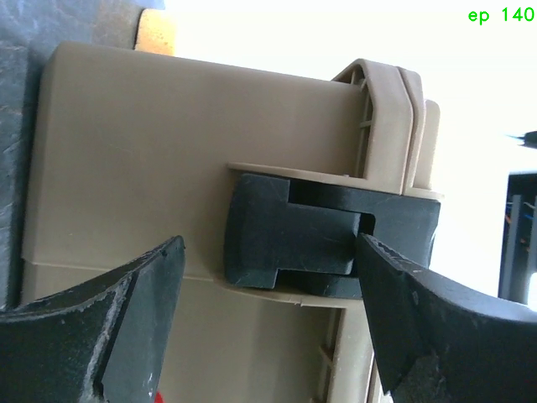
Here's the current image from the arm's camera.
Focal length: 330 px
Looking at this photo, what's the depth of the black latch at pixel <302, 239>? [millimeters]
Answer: ~143 mm
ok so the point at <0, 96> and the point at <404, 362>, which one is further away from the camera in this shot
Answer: The point at <0, 96>
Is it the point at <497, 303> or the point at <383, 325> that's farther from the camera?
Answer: The point at <383, 325>
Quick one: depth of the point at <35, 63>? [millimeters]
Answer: ~153 mm
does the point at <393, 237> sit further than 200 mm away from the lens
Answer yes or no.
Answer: No
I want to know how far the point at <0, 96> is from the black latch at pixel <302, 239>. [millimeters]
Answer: ~136 mm
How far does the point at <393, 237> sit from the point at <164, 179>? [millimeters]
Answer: ~110 mm
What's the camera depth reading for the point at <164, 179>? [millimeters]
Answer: ~155 mm
